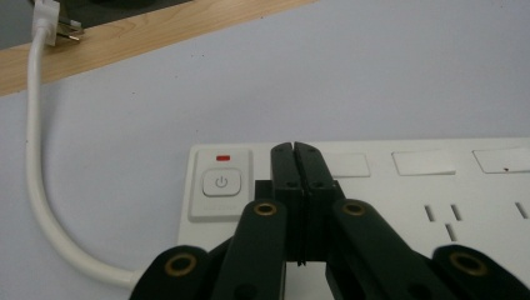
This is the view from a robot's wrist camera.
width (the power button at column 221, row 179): 2 cm
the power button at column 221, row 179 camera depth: 13 cm
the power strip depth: 13 cm
